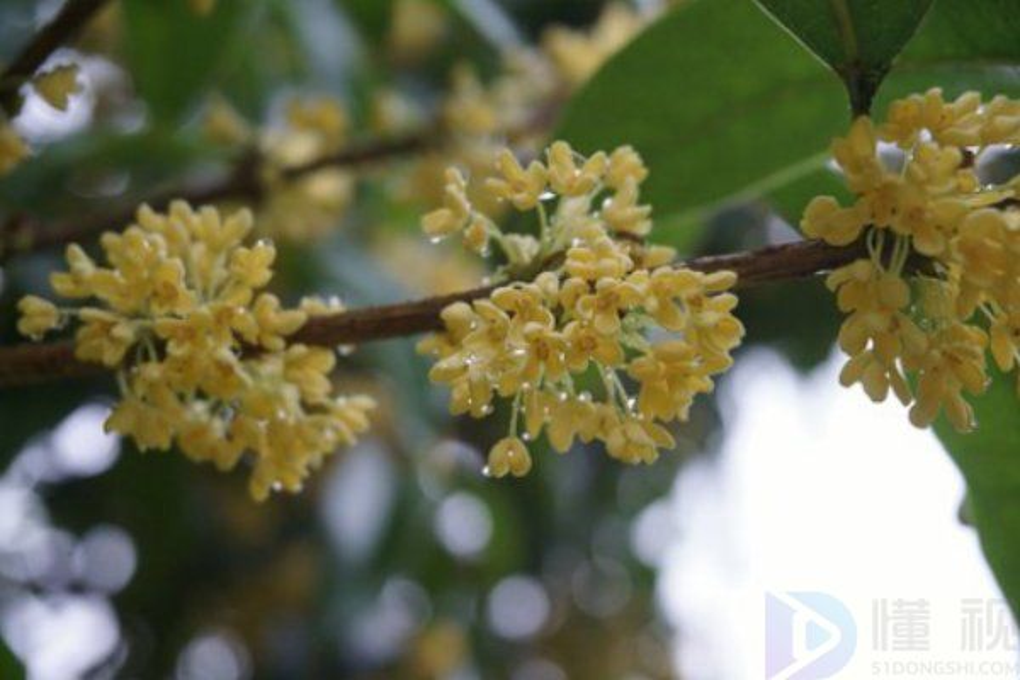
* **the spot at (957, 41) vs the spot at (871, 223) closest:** spot at (871, 223)
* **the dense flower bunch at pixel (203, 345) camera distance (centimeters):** 21.4
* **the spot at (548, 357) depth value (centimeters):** 20.5
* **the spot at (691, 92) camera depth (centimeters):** 25.9
